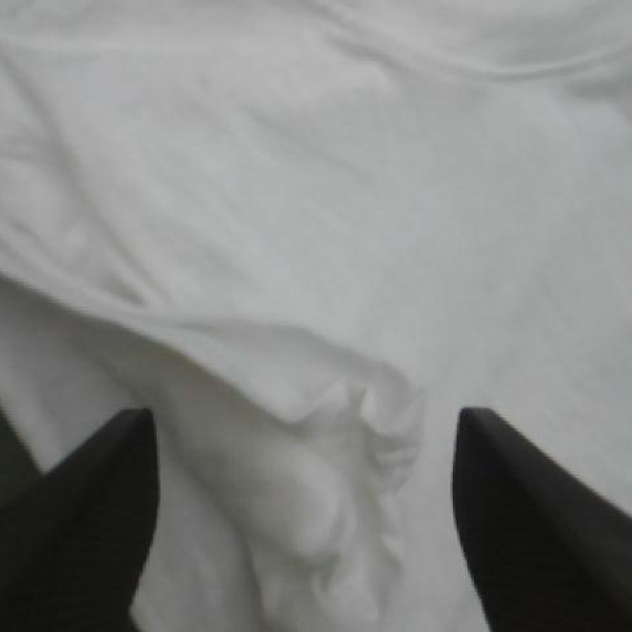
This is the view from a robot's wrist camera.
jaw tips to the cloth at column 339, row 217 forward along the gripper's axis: 10.4 centimeters
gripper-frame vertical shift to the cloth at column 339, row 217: up: 1.7 centimeters
